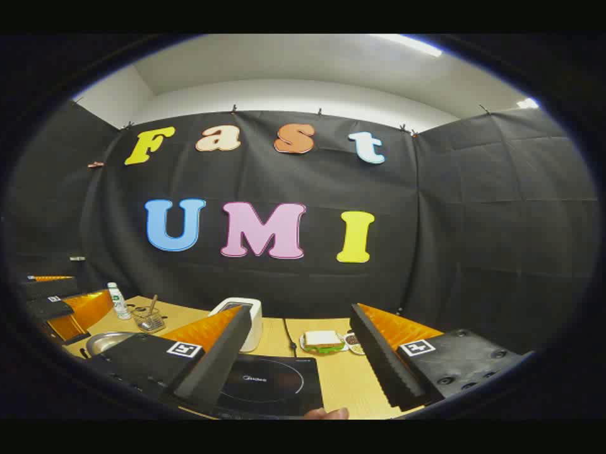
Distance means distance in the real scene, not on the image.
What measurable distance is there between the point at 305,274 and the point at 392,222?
49.2cm

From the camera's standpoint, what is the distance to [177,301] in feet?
2.390

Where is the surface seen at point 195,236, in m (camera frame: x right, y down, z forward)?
(-0.483, 0.037, 0.758)

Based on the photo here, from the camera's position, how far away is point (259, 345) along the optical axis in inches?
18.84

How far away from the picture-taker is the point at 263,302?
0.766 meters

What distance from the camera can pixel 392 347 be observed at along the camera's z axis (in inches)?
2.70

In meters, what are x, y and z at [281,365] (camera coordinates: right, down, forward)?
(-0.054, 0.392, 0.351)

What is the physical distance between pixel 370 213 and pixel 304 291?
49.0cm

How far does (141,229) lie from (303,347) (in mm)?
937

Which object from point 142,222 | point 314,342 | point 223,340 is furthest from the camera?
point 142,222

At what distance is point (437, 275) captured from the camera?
710 millimetres

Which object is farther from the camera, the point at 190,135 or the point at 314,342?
the point at 190,135

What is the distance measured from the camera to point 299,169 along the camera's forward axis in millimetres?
801

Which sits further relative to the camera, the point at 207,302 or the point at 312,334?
the point at 207,302

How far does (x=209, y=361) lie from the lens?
0.187ft

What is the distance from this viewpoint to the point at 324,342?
457 mm

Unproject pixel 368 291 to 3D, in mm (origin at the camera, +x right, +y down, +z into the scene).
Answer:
(314, 337, 817)

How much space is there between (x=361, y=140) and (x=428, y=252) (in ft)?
2.345

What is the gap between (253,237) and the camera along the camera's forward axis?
77.1cm

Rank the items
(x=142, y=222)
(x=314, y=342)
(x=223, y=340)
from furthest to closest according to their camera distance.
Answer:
(x=142, y=222) → (x=314, y=342) → (x=223, y=340)

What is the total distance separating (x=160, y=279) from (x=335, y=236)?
905 mm

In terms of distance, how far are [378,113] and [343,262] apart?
101.0 centimetres

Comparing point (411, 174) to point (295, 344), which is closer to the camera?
point (295, 344)
